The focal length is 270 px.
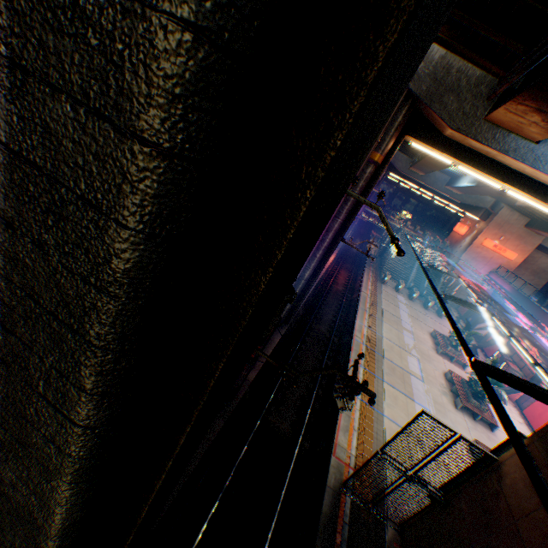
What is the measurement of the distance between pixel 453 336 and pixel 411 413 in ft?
43.5

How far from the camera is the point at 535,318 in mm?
26406

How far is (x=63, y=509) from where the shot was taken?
2453 millimetres

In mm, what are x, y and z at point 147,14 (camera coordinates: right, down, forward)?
(-434, -889, 941)

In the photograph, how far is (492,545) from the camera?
713 cm

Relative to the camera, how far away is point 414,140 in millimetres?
13047

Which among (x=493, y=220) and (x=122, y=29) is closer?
(x=122, y=29)

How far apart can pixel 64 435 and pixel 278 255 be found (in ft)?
6.74

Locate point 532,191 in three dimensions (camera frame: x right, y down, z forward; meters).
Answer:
(11.28, -3.61, 11.98)

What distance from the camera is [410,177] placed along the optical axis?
1572 inches

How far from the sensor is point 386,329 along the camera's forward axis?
24.6 meters

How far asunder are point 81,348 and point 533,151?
15.1m

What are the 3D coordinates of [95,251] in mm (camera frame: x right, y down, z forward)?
(-884, -112, 1357)

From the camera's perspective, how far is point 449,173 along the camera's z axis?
3425cm

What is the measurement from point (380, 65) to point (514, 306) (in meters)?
26.3

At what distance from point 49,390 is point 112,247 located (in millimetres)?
1358

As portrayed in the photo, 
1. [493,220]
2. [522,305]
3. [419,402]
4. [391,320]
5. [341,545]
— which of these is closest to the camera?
[341,545]

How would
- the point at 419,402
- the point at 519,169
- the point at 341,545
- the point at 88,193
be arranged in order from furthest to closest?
the point at 419,402 → the point at 519,169 → the point at 341,545 → the point at 88,193

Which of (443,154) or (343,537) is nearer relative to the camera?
(343,537)

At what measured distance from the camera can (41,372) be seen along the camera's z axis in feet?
6.14

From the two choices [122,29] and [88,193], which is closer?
[122,29]

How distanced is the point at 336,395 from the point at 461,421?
17.4 meters

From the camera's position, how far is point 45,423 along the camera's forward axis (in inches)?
81.4
